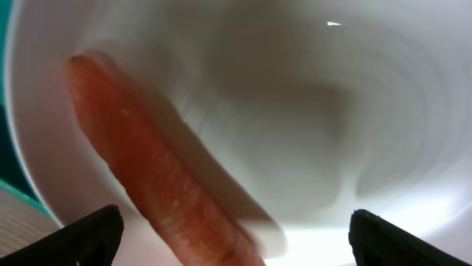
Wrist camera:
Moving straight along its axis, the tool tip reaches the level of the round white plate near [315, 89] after 0.4 in.
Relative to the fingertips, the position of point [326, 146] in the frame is higher.
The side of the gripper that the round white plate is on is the right.
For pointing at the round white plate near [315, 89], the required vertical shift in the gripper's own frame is up.
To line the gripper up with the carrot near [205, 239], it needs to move 0.4 in left.
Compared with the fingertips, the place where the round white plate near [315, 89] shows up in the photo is higher.
